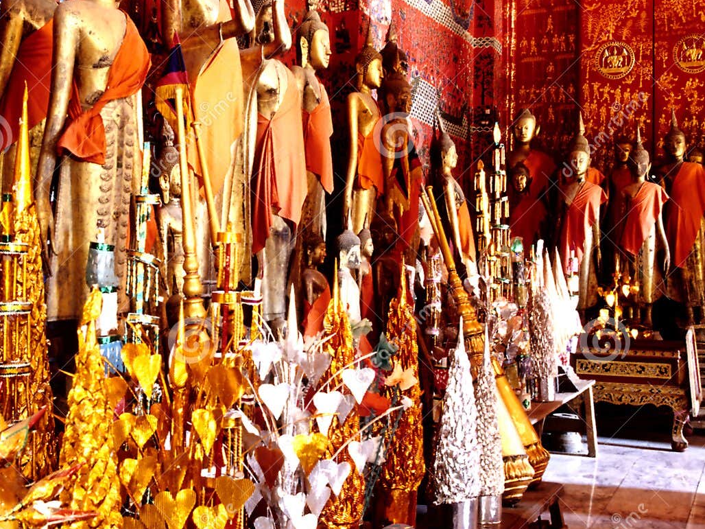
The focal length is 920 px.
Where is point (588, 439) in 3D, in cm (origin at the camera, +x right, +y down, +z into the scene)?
(134, 100, 538)

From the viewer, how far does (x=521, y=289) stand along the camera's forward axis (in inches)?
189

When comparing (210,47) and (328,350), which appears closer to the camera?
(328,350)

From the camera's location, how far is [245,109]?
140 inches

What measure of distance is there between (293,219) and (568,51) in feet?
15.8

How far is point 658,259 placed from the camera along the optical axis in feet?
23.1

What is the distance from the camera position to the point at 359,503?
1586mm

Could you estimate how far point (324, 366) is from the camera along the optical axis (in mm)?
1535

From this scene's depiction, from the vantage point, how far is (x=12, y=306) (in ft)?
4.07

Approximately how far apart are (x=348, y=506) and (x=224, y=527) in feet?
1.07

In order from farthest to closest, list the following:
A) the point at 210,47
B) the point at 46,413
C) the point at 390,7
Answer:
the point at 390,7, the point at 210,47, the point at 46,413

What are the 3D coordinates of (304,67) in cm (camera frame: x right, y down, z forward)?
(-22, -90, 420)

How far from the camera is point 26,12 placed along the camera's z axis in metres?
2.64

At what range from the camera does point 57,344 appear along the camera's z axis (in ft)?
8.37

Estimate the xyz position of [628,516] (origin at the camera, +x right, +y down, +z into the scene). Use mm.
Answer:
(1173, 1073, 4028)

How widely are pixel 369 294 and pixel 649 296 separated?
3.09 metres

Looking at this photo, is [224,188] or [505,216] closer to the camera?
[224,188]

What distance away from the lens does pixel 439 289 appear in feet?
11.4

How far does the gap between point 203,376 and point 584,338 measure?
549 centimetres

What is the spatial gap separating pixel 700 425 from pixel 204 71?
4.56 m

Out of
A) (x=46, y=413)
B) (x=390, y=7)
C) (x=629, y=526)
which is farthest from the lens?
(x=390, y=7)

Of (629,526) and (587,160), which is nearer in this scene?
(629,526)

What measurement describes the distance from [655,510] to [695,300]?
316 cm
